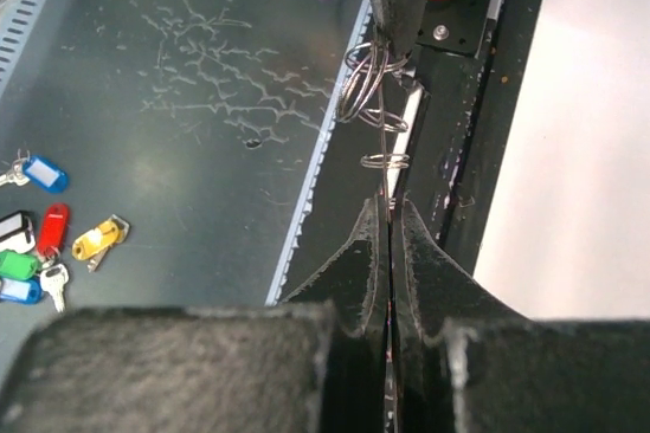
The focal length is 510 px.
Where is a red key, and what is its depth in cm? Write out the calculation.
Pixel: (57, 214)
Endpoints: (45, 257), (61, 203)
Span in the image = sqrt((61 - 45)^2 + (257 - 203)^2) = 56 px
Actual span ≈ 5.0 cm
Distance from the camera = focal length * actual span / span in the image = 510 * 5.0 / 56 = 45.5 cm
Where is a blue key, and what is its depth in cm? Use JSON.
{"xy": [44, 173], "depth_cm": 47.9}
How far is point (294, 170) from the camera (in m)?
0.461
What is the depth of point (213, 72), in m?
0.492
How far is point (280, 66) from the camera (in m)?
0.486
